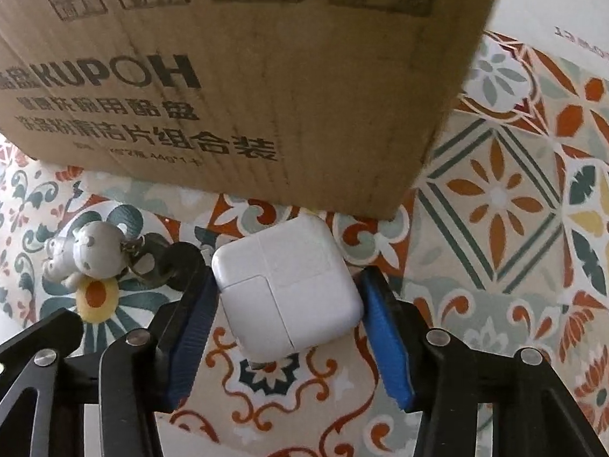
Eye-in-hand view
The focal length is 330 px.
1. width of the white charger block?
About 0.043 m across.
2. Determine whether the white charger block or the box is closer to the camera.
I'd say the box.
